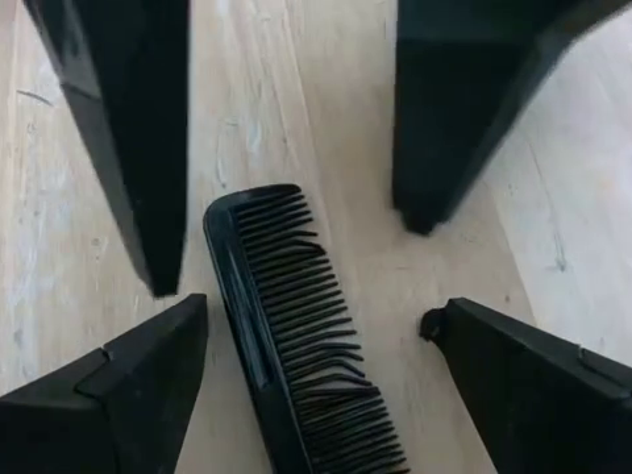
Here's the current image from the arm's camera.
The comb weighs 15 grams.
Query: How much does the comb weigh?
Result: 15 grams
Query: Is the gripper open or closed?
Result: Open
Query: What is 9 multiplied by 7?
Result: 63
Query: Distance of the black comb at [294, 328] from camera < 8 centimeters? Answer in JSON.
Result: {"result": false}
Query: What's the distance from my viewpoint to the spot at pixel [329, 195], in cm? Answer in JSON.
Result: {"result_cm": 12.2}
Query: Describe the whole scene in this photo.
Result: A black comb with some bent teeth lies on a pale wooden surface. Dark gripper parts reach into view from the top and from both lower sides, surrounding the comb.
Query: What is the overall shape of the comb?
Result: Long and narrow with rounded corners
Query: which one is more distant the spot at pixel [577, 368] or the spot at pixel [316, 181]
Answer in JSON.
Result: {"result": "spot at pixel [316, 181]"}
